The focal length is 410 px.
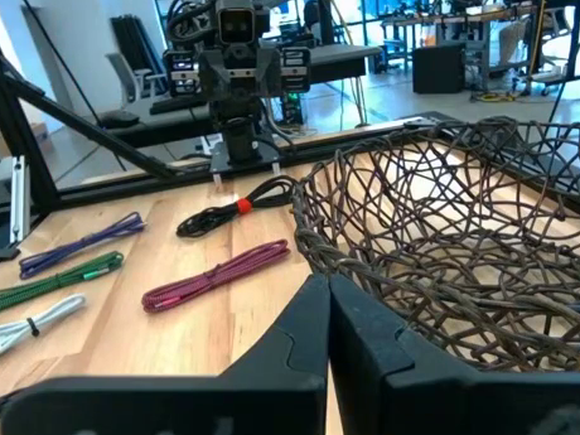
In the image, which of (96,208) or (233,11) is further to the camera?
(96,208)

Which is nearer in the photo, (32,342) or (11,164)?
(32,342)

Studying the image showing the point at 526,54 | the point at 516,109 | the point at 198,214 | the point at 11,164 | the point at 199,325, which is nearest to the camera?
the point at 199,325

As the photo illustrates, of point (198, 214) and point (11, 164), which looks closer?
point (198, 214)

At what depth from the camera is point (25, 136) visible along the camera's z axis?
2.264ft

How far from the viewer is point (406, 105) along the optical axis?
4.779 m

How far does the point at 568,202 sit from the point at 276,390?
1.758ft

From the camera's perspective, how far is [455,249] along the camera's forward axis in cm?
42.3

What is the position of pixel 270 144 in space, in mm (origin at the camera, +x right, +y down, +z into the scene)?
(-36, -135, 768)

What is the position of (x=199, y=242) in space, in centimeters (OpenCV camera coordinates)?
(-11.7, 3.3, 53.7)

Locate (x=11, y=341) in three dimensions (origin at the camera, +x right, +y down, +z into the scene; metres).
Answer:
(-0.267, 0.119, 0.392)

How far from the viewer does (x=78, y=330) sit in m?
0.407

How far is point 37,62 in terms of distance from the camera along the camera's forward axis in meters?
4.667

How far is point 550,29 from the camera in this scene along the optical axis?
178.62 inches

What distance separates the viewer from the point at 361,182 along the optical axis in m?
0.607

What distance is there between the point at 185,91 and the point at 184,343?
33.5 cm

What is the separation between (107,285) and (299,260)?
0.224 meters

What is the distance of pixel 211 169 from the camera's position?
74.2 centimetres

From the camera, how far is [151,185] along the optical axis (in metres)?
0.754

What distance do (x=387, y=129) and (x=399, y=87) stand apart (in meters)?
4.965

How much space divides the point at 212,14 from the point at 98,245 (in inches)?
13.87

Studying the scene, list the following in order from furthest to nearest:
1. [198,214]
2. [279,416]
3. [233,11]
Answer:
[198,214] > [233,11] > [279,416]

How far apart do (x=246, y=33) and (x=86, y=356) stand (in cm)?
41.2
